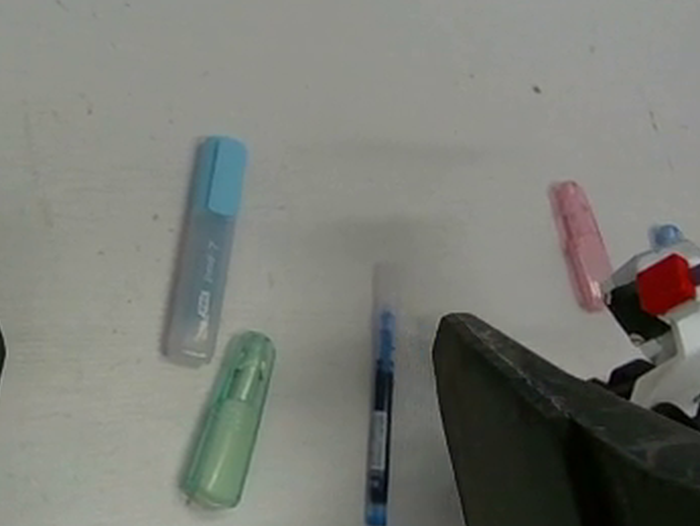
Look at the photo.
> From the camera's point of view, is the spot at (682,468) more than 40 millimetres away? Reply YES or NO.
YES
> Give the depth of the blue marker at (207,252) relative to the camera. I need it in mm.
Approximately 388 millimetres.
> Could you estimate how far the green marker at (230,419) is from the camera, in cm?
The camera is 37.5 centimetres from the green marker at (230,419).
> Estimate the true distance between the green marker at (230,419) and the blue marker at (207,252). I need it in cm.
Looks like 8.1 centimetres.
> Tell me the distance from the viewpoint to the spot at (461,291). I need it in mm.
About 483 millimetres.
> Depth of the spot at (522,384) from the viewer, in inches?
Approximately 4.3 inches.
